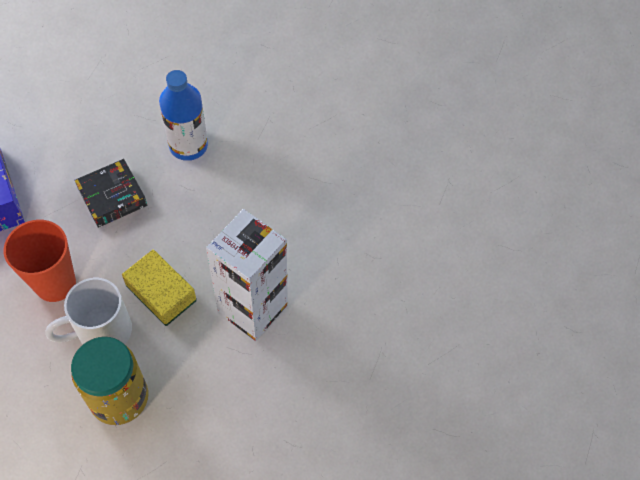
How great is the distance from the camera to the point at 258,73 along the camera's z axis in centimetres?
150.6

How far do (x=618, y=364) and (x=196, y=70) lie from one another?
821 millimetres

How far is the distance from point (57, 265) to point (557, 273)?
2.376 ft

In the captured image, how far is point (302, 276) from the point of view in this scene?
4.349ft

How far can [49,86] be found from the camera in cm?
148.2

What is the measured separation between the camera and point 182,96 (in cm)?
130.0

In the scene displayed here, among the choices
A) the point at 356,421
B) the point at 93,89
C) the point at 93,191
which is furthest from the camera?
the point at 93,89

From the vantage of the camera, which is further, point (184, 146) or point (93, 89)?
point (93, 89)

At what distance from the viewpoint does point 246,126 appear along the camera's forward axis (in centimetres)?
145.3

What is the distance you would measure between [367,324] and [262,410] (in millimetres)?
197

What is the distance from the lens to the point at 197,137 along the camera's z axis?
1.376m

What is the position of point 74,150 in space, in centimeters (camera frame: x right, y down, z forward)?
(-39.2, -14.3, 142.2)

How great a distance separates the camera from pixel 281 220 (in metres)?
1.370

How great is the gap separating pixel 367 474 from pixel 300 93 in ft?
2.102

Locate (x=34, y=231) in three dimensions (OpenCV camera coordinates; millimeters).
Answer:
(-399, -12, 1243)

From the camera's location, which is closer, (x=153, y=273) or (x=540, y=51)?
(x=153, y=273)

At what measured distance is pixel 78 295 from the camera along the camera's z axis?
4.028ft
